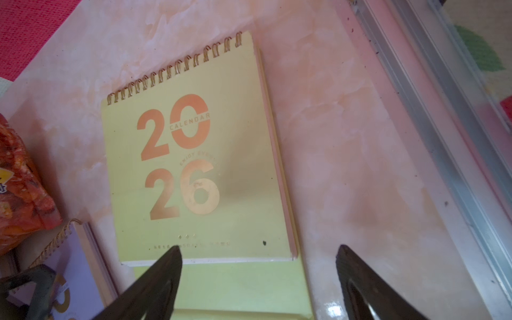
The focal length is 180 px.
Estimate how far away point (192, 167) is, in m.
0.135
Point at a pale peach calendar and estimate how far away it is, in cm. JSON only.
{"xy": [200, 195], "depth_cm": 13.3}
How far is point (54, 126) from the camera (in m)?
0.200
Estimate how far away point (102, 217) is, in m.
0.179
